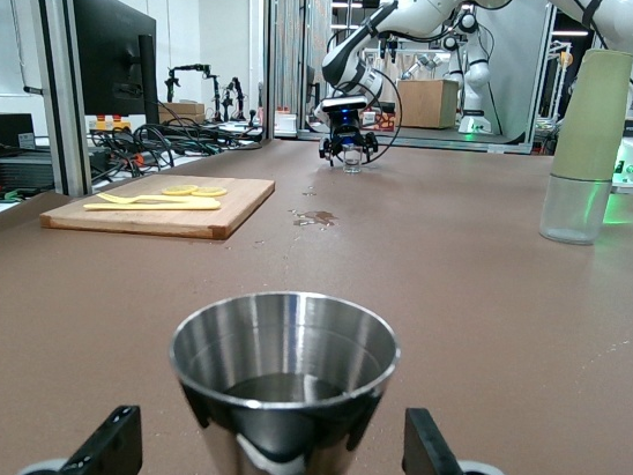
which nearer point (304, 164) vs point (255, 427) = Point (255, 427)
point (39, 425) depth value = 9 inches
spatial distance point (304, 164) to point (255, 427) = 44 inches
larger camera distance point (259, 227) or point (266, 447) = Point (259, 227)
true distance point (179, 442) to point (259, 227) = 16 inches
